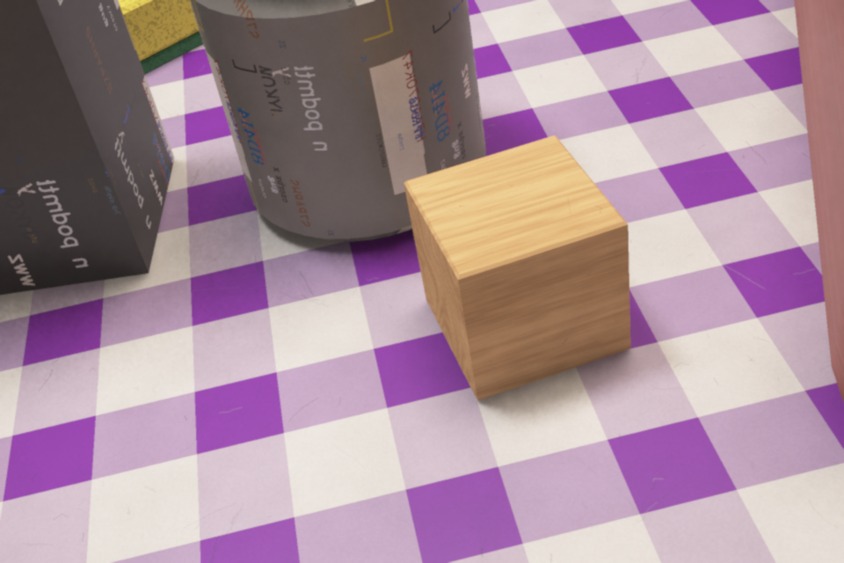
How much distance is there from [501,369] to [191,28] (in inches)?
9.88

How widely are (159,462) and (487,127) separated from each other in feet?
0.561

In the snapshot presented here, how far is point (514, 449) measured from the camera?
0.878ft

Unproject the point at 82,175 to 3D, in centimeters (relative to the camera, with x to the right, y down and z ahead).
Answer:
(-10.2, -3.2, 31.8)

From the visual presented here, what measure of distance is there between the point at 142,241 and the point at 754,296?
7.47 inches

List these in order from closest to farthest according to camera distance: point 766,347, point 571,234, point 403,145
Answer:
point 571,234
point 766,347
point 403,145

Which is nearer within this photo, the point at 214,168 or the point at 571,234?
the point at 571,234

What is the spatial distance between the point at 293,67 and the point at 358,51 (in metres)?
0.019

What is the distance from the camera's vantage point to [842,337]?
260 millimetres

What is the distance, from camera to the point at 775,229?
0.317 metres

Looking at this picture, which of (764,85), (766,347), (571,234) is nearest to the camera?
(571,234)

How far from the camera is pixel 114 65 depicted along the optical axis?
339mm

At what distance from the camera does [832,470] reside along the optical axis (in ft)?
0.818

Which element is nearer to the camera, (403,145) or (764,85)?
(403,145)

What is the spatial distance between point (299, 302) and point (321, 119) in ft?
0.186

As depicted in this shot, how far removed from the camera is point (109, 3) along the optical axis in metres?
0.343

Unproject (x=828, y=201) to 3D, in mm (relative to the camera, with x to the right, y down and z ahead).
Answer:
(111, -22, 290)

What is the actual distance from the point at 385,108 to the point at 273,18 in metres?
0.041

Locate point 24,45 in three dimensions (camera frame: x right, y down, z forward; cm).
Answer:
(-10.9, -6.5, 28.9)

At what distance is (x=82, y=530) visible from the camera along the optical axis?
0.268 metres

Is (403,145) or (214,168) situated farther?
(214,168)

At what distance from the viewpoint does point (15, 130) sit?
0.306 meters

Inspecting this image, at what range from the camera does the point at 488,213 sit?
26.9 centimetres
